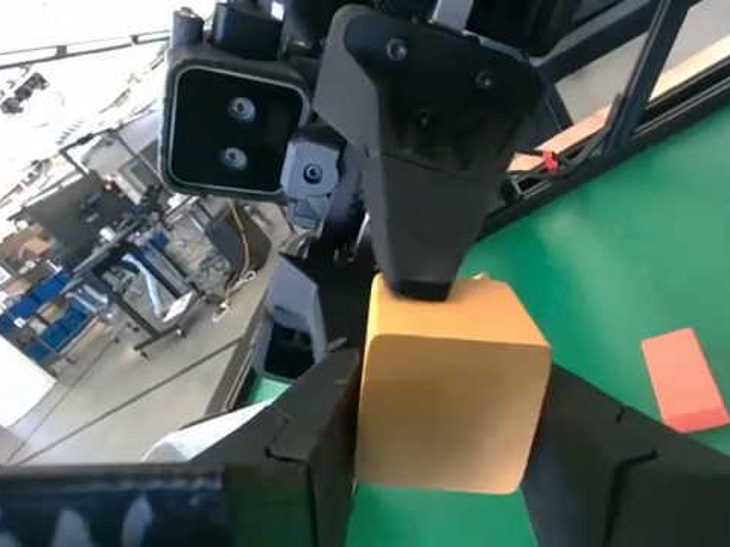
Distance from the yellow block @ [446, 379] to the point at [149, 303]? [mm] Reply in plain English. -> It comes to 4735 mm.
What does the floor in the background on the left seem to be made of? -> It seems to be made of smooth concrete.
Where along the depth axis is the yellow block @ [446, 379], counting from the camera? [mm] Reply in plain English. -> I'd say 81 mm.
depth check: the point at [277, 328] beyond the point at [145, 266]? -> No
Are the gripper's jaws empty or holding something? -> Holding something
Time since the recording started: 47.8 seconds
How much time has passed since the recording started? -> 47.8 seconds have passed since the recording started.
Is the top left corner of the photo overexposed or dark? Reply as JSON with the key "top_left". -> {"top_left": "overexposed"}
